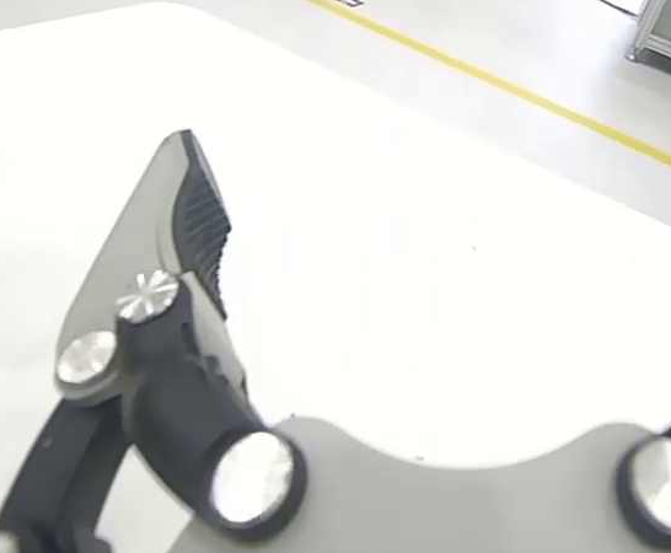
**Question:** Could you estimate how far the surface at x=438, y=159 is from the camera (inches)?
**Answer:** ~22.8 inches

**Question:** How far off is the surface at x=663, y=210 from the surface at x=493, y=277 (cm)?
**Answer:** ~168.6 centimeters

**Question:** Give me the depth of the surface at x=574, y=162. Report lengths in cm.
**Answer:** ~192.7 centimeters

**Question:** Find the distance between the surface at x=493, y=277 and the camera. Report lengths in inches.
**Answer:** ~18.4 inches

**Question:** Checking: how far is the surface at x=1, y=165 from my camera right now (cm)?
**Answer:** ~47.2 centimeters

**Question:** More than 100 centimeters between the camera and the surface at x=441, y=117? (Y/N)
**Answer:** Y

